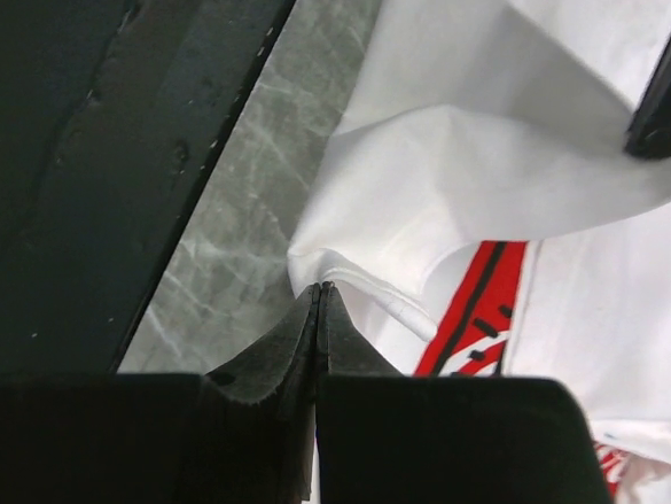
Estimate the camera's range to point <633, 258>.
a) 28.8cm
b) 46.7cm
a) 28.8cm
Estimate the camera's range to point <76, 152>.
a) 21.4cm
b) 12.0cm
a) 21.4cm
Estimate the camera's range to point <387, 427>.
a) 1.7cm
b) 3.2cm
b) 3.2cm
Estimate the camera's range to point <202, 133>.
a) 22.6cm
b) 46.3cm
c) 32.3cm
a) 22.6cm
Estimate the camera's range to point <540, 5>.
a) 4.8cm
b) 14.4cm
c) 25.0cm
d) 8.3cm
c) 25.0cm
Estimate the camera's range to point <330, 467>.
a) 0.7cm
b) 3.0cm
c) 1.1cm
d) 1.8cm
b) 3.0cm
